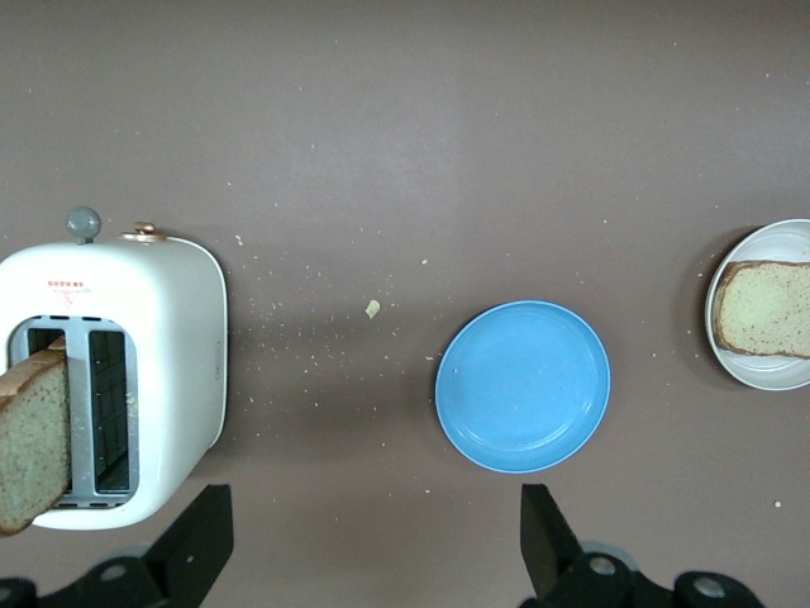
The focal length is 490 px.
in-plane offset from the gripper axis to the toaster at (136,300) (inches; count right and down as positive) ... [-7.4, -2.0]
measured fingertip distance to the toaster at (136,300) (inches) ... 10.8
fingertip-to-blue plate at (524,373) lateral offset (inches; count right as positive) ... 5.5
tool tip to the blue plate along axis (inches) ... 15.3
